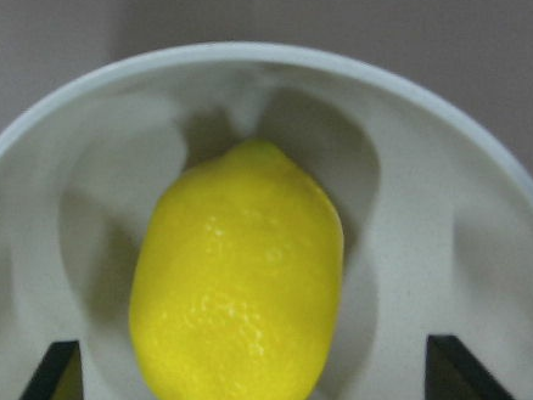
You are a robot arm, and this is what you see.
Aligning the claw with the bowl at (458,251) in the gripper's frame takes 61 mm right and 27 mm up.
In the pointing direction, the distance still to close between the jaws and the bowl is 8 mm.
The lateral shift required before the jaws line up with the lemon is 5 mm left.
To line up on the lemon, the camera view shows the gripper should go up.
